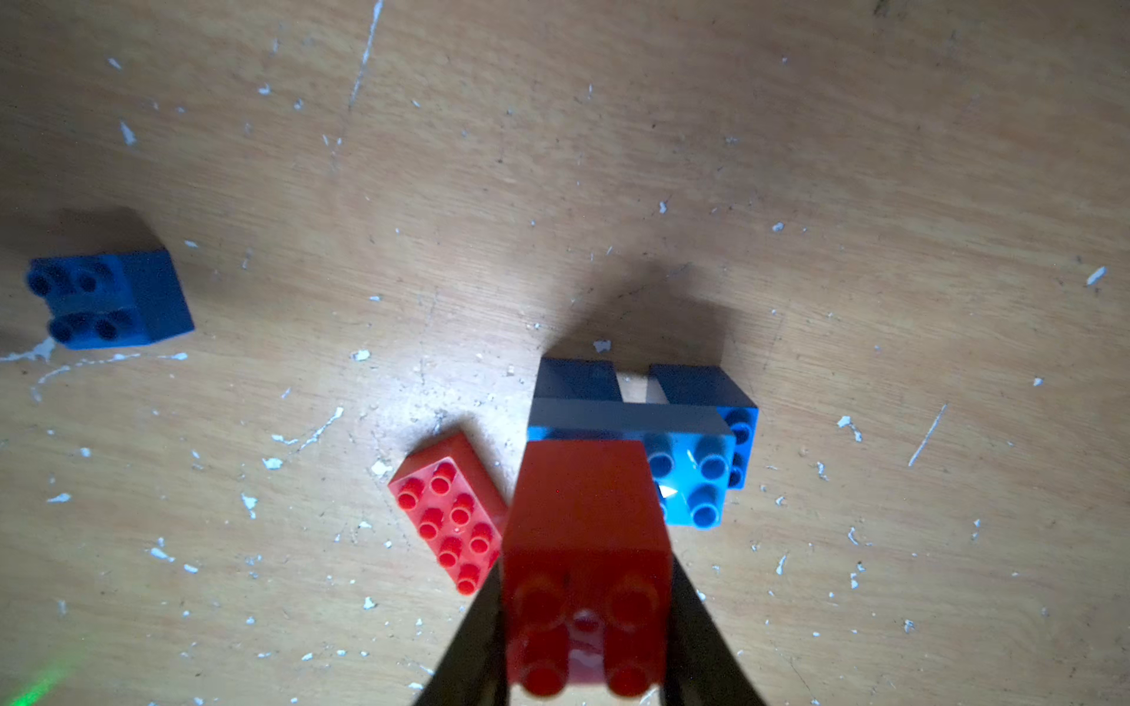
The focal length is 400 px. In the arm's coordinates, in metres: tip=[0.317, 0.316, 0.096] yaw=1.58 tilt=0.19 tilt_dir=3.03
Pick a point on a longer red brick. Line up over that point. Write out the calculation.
Longer red brick: at (449, 526)
Going straight down, the gripper lands at: (574, 576)
Offset right in the image ≈ -0.053 m
Offset up in the image ≈ -0.042 m, ignoring height (the point only appears above the landing spot because of the viewpoint)
Image right, in the arm's axes = (cos(yaw), sin(yaw)) = (cos(1.58), sin(1.58)) = (-0.009, 1.000)
Image up, in the arm's axes = (-sin(yaw), cos(yaw)) = (-1.000, -0.009)
Move = offset right × image right + offset up × image up = -0.053 × (-0.009, 1.000) + (-0.042) × (-1.000, -0.009) = (0.042, -0.053) m
Target = tip + move = (0.317, 0.316) + (0.042, -0.053) = (0.359, 0.263) m
Length of the move = √(0.042² + (-0.053)²) = 0.068 m
Lined up already (within 0.02 m)? 0.068 ≥ 0.02, so no
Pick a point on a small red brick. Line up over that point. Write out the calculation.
Small red brick: at (588, 550)
Going straight down, the gripper lands at: (574, 576)
Offset right in the image ≈ 0.001 m
Offset up in the image ≈ 0.025 m
Image right, in the arm's axes = (cos(yaw), sin(yaw)) = (cos(1.58), sin(1.58)) = (-0.009, 1.000)
Image up, in the arm's axes = (-sin(yaw), cos(yaw)) = (-1.000, -0.009)
Move = offset right × image right + offset up × image up = 0.001 × (-0.009, 1.000) + 0.025 × (-1.000, -0.009) = (-0.025, 0.001) m
Target = tip + move = (0.317, 0.316) + (-0.025, 0.001) = (0.292, 0.317) m
Length of the move = √((-0.025)² + 0.001²) = 0.025 m
Lined up already (within 0.02 m)? 0.025 ≥ 0.02, so no
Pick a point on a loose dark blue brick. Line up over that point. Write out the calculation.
Loose dark blue brick: at (110, 300)
Going straight down, the gripper lands at: (574, 576)
Offset right in the image ≈ -0.166 m
Offset up in the image ≈ 0.051 m
Image right, in the arm's axes = (cos(yaw), sin(yaw)) = (cos(1.58), sin(1.58)) = (-0.009, 1.000)
Image up, in the arm's axes = (-sin(yaw), cos(yaw)) = (-1.000, -0.009)
Move = offset right × image right + offset up × image up = -0.166 × (-0.009, 1.000) + 0.051 × (-1.000, -0.009) = (-0.050, -0.166) m
Target = tip + move = (0.317, 0.316) + (-0.050, -0.166) = (0.267, 0.150) m
Length of the move = √((-0.050)² + (-0.166)²) = 0.173 m
Lined up already (within 0.02 m)? 0.173 ≥ 0.02, so no
